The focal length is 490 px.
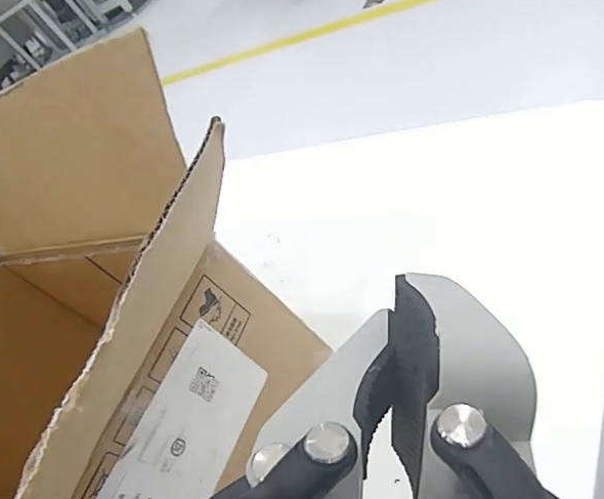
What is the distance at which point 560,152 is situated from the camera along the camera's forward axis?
42.4cm

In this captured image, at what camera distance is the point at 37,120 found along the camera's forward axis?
382 mm

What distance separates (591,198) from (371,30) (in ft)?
6.781

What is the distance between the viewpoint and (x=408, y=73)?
6.078 ft

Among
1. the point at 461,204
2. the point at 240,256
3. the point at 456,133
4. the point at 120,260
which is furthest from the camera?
the point at 240,256

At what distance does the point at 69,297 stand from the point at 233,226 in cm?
20.4

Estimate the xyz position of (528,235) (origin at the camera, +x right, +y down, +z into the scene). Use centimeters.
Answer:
(18.3, -1.3, 38.7)

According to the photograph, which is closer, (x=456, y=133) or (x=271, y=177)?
(x=456, y=133)

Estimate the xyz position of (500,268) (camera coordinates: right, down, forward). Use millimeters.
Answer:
(156, 15, 383)

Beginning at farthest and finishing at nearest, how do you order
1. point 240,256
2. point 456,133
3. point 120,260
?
point 240,256, point 456,133, point 120,260

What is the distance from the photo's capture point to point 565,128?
437 millimetres

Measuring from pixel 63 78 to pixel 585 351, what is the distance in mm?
380

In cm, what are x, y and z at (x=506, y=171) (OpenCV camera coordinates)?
(18.6, -7.4, 44.8)

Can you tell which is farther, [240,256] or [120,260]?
[240,256]

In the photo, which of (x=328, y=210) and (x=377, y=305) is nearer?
(x=377, y=305)

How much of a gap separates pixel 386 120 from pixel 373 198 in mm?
1284

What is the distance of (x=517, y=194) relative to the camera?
0.422 meters

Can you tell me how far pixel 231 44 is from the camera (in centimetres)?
304.0

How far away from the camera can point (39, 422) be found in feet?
1.740

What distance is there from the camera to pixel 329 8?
2.633 metres

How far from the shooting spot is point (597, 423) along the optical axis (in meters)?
0.266

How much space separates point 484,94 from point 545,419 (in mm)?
1447

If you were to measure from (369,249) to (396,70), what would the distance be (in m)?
1.602
